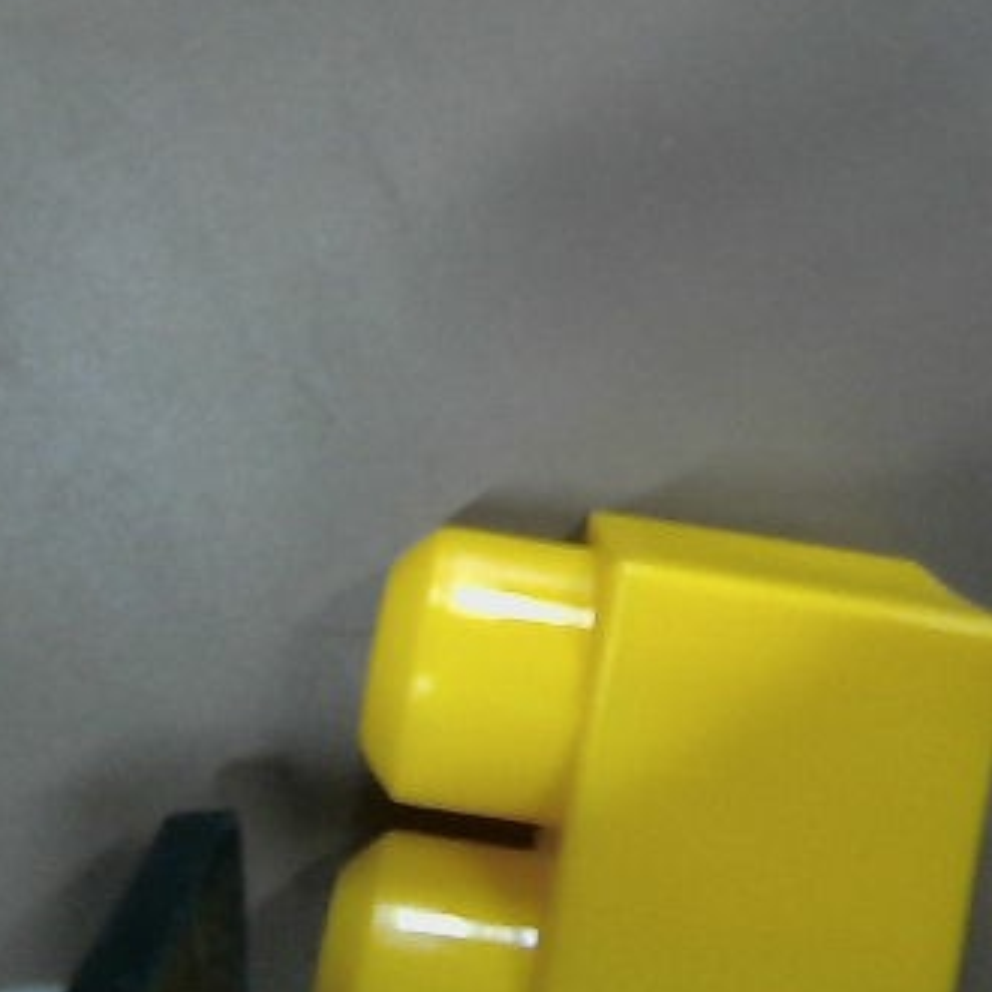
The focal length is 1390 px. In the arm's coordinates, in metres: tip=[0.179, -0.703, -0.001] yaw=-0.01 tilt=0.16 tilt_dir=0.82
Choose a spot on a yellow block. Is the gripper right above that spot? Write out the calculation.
Yellow block: pixel (747, 728)
Where the gripper would land: (678, 830)
Error right in the image: about 0.001 m
Error up in the image: about 0.022 m
Image right, in the arm's axes = (cos(yaw), sin(yaw)) = (cos(-0.01), sin(-0.01)) = (1.000, -0.010)
Image up, in the arm's axes = (-sin(yaw), cos(yaw)) = (0.010, 1.000)
Move = error right * image right + error up * image up = 0.001 * (1.000, -0.010) + 0.022 * (0.010, 1.000) = (0.001, 0.022) m
New position = tip + move = (0.179, -0.703) + (0.001, 0.022) = (0.180, -0.681) m
Length of the move = sqrt(0.001^2 + 0.022^2) = 0.022 m
Lined up (within 0.02 m)? 0.022 >= 0.02, so no
